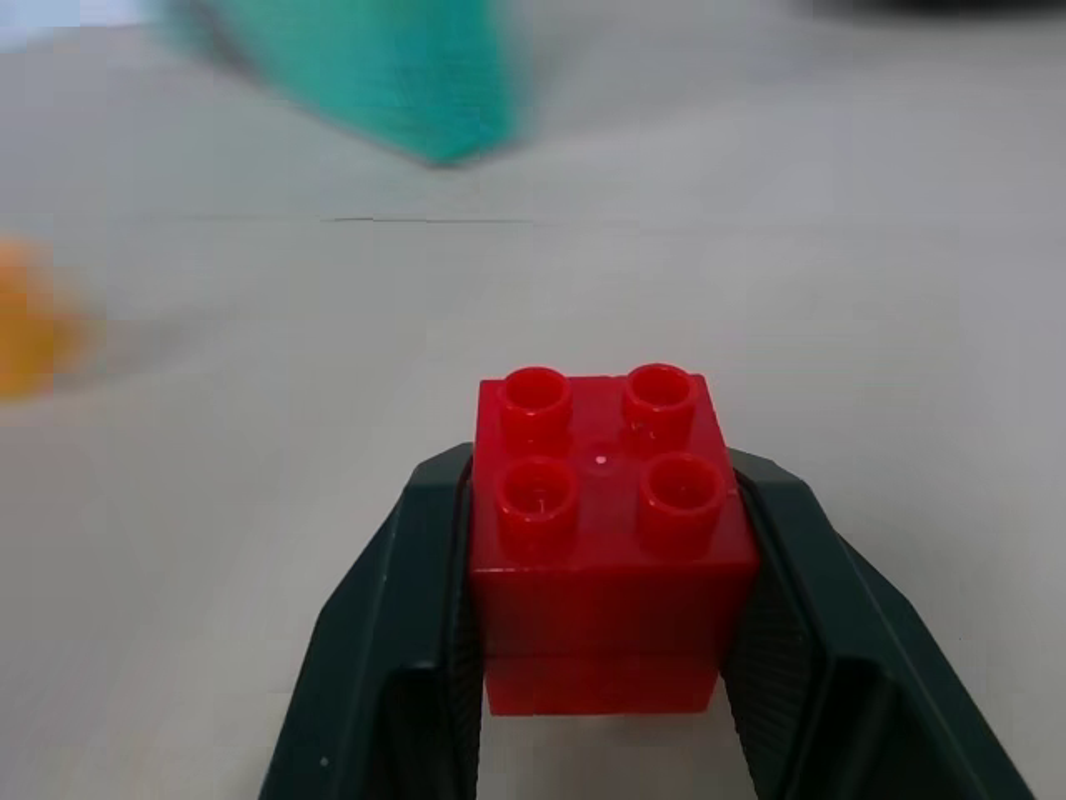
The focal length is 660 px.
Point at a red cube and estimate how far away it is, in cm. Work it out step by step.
Pixel: (617, 557)
Edge pixels: (472, 538), (752, 538)
Size in the image = 752 - 472 = 280 px
True size ~ 2.9 cm
Distance from the camera = focal length * true size / size in the image = 660 * 2.9 / 280 = 6.8 cm
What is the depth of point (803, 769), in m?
0.06
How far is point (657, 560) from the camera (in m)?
0.07
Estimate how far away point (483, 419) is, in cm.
8.2
